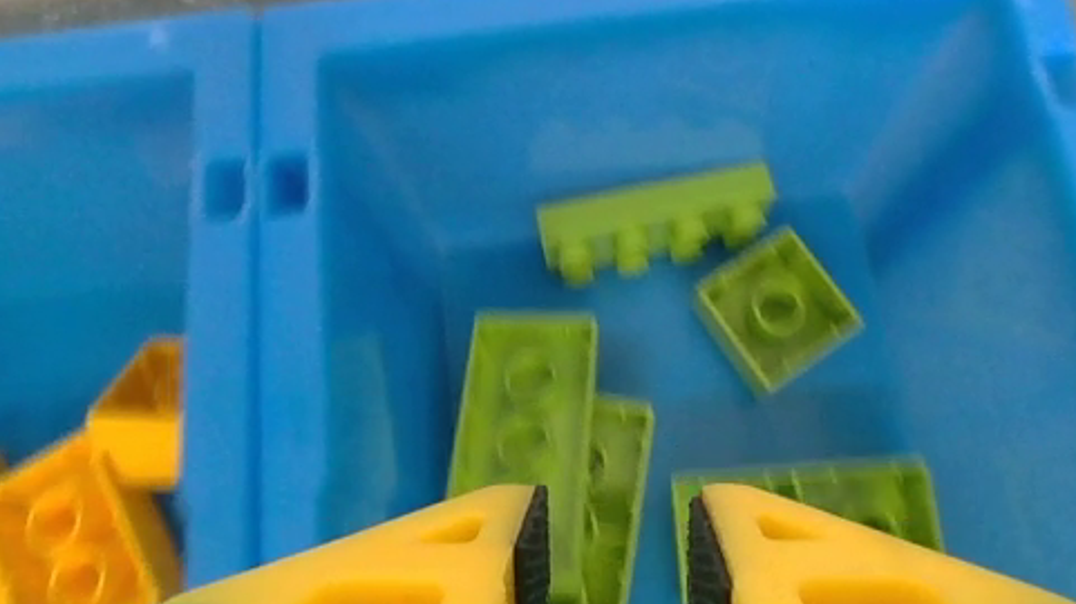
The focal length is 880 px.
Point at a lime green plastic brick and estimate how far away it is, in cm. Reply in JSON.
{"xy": [620, 227], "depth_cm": 23.1}
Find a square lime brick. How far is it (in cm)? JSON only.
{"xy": [775, 309], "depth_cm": 23.9}
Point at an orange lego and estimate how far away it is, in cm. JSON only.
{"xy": [83, 546], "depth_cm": 21.2}
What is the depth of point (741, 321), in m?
0.24
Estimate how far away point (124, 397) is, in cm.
22.3
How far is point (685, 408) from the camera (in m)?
0.24
